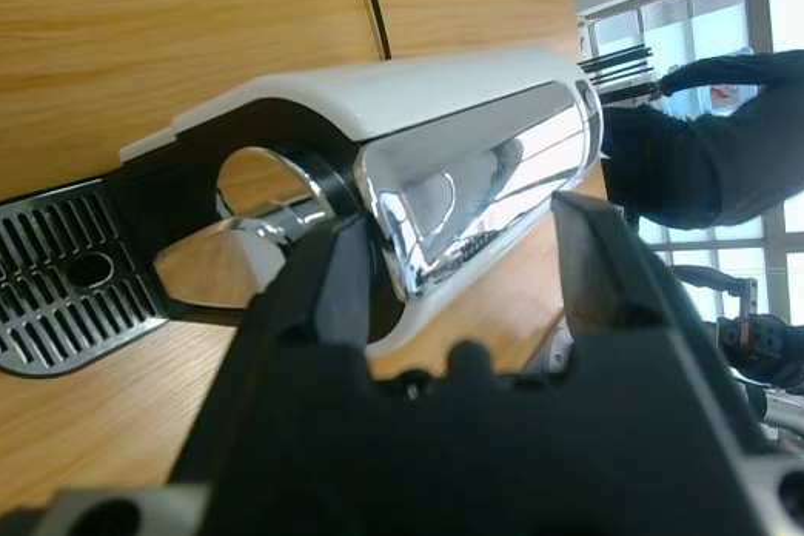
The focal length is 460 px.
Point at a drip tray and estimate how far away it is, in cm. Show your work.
Location: (48, 290)
Endpoints: (5, 204), (88, 362)
Apparent size = √((88 - 5)² + (362 - 204)²) = 178 px
Actual size ≈ 8.2 cm
Distance = focal length × actual size / apparent size = 460 × 8.2 / 178 = 21.2 cm
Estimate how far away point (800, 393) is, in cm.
44.9
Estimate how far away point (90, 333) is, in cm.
22.4
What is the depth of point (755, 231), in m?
2.505
